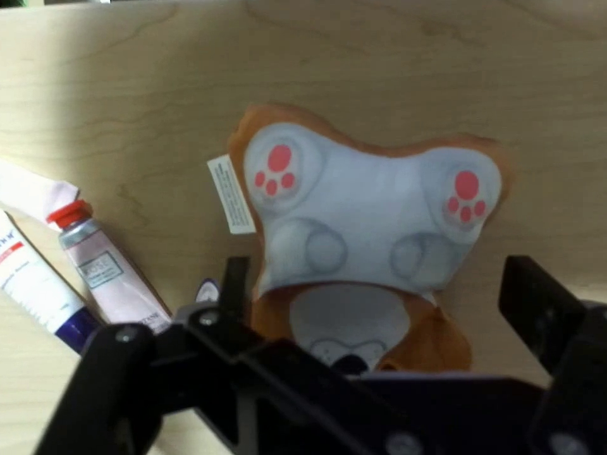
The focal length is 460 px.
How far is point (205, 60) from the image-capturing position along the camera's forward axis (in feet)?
0.69

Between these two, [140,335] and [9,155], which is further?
[9,155]

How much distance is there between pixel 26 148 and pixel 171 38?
0.09 metres

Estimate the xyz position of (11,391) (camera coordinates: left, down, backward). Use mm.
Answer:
(156, 88, -243)

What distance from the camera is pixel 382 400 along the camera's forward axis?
0.263 ft

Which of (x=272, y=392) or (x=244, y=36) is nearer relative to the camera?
(x=272, y=392)

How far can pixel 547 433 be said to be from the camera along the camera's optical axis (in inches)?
2.87

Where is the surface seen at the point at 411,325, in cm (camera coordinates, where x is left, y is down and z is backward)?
(-4.0, 3.6, -17.0)

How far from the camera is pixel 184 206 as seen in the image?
22.1 centimetres

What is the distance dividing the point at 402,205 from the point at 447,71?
0.262 feet

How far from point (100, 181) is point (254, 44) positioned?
0.10m

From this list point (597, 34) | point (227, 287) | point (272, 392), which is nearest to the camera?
point (272, 392)

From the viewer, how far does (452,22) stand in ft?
0.66

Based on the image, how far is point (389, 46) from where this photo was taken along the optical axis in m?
0.20

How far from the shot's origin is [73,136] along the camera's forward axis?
0.22 meters

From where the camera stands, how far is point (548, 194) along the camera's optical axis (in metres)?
0.21

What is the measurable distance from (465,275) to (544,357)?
0.281 ft

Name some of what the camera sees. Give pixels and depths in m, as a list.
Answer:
- plush toy (365,208): 0.162 m
